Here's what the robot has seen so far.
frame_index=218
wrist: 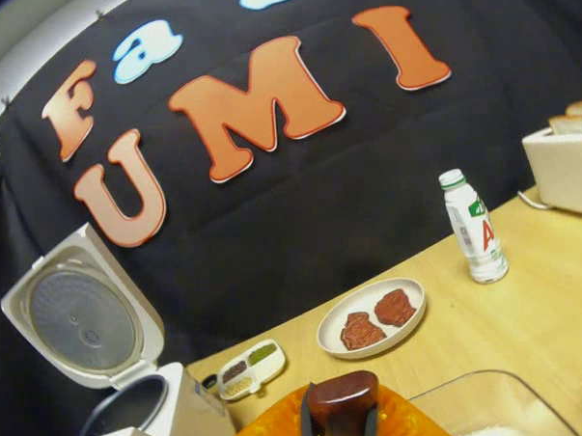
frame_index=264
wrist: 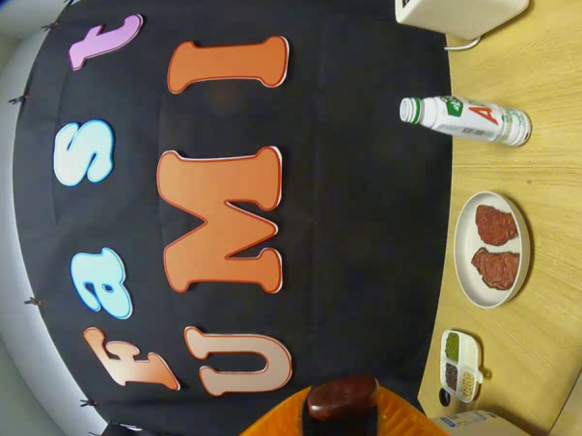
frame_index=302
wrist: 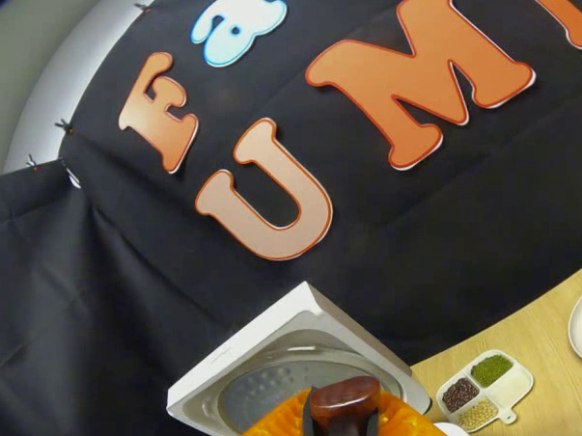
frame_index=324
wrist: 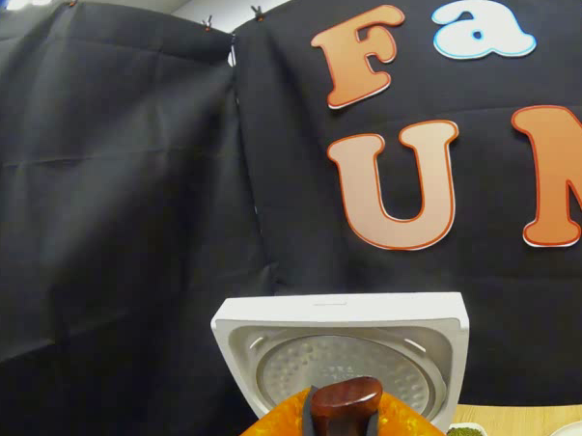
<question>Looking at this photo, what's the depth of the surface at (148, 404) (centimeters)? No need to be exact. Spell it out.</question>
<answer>fifty-four centimetres</answer>
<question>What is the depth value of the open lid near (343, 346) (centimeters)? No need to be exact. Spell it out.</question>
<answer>twenty-four centimetres</answer>
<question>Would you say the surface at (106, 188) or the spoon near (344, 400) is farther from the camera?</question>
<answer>the surface at (106, 188)</answer>
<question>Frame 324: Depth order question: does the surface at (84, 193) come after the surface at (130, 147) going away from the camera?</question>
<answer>no</answer>
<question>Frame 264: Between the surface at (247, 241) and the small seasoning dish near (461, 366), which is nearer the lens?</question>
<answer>the small seasoning dish near (461, 366)</answer>
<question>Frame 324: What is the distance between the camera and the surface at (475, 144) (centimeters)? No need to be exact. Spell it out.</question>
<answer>fifty-four centimetres</answer>
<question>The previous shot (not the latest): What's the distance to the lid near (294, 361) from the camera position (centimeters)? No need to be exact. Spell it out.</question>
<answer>twenty-four centimetres</answer>
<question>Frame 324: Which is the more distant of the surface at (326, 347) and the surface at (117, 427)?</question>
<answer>the surface at (117, 427)</answer>
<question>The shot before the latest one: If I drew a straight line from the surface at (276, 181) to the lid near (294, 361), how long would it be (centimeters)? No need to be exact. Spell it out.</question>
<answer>forty-nine centimetres</answer>
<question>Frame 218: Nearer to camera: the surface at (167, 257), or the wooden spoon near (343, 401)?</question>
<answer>the wooden spoon near (343, 401)</answer>
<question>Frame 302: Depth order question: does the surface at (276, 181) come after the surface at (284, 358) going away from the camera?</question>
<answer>yes</answer>
